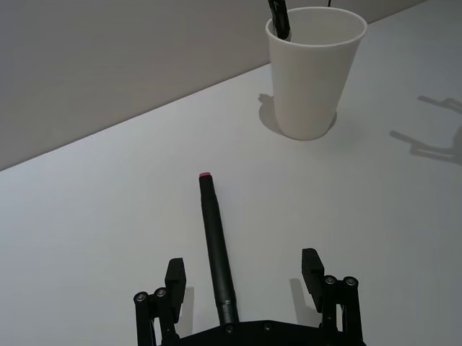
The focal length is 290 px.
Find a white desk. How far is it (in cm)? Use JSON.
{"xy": [108, 217], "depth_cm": 26.1}
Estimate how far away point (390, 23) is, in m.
0.51
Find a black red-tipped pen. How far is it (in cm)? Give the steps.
Location: (214, 231)
Opposite edges: (207, 250), (226, 247)
Apparent size = √((226 - 207)² + (250 - 247)²) = 19 px
Actual size ≈ 1.6 cm
Depth = focal length · actual size / apparent size = 290 · 1.6 / 19 = 24.4 cm
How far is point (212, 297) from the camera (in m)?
0.22
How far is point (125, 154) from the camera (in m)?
0.31
